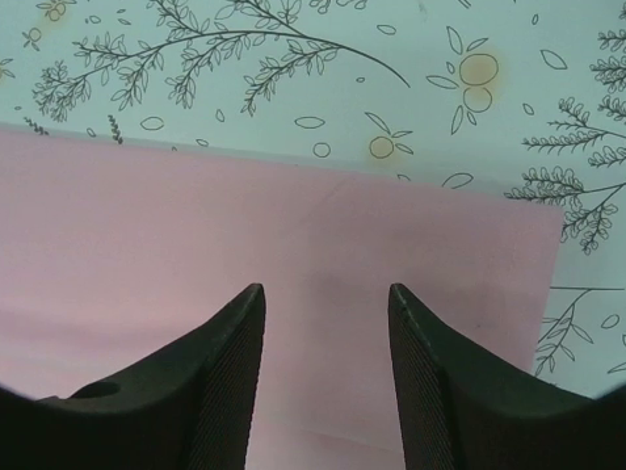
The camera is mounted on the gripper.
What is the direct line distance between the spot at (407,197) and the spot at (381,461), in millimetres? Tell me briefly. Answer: Close to 101 millimeters.
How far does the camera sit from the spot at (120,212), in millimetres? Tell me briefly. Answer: The depth is 218 millimeters.
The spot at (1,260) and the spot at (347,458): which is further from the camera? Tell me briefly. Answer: The spot at (1,260) is further.
